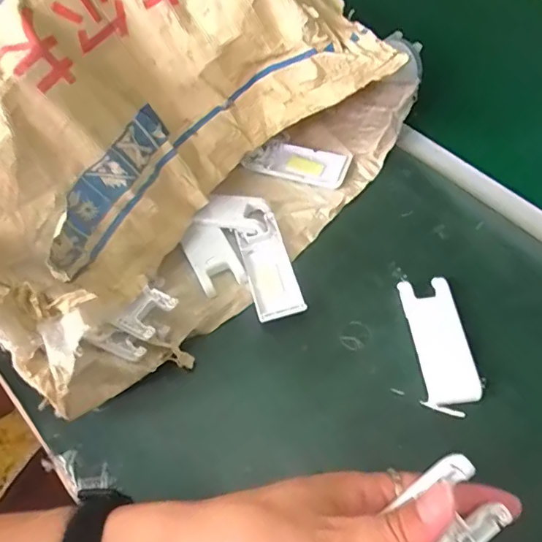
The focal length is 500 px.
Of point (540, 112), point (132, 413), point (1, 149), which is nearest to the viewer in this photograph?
point (1, 149)

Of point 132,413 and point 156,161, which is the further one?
point 156,161

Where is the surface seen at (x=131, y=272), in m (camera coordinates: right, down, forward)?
(-0.113, 0.001, 0.409)

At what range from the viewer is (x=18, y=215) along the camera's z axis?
0.36m

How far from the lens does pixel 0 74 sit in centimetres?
34.4

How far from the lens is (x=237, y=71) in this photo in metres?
0.43

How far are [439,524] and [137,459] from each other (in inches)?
8.77

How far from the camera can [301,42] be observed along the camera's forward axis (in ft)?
1.34

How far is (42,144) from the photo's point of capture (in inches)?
14.45

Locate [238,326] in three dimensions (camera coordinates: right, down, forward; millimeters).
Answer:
(-27, 46, 416)

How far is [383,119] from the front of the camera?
49.1 centimetres

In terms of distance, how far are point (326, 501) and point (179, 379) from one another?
181 millimetres

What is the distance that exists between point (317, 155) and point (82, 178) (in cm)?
22.8

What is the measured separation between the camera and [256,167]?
501 millimetres

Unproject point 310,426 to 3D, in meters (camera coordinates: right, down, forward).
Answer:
(0.029, 0.114, 0.371)

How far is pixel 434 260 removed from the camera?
1.434ft

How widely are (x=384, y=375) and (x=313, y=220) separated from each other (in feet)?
0.52

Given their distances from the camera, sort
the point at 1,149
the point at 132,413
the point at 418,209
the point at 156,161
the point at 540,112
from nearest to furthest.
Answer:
the point at 1,149 < the point at 132,413 < the point at 156,161 < the point at 418,209 < the point at 540,112

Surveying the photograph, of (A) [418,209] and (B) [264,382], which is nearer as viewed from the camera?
(B) [264,382]

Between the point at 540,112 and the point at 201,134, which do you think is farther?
the point at 540,112

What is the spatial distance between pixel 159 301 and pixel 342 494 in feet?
0.67

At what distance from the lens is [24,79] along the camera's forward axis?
13.62 inches
